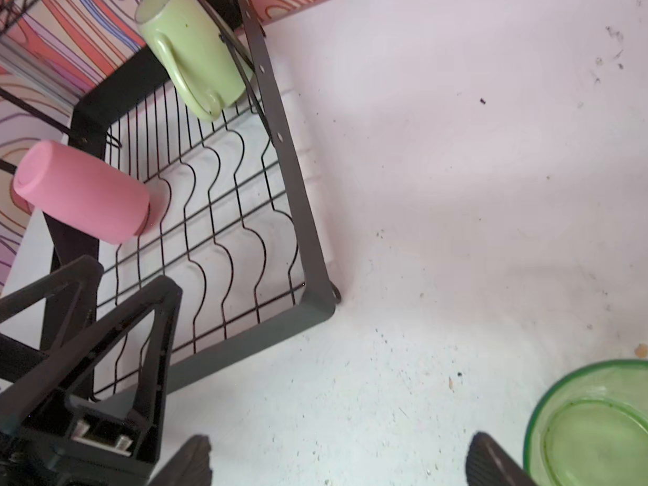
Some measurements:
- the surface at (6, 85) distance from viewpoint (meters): 0.651
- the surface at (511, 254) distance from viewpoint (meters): 0.250
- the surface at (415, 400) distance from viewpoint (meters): 0.246
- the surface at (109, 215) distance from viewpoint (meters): 0.389
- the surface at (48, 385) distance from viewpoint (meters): 0.133
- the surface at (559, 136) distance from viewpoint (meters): 0.263
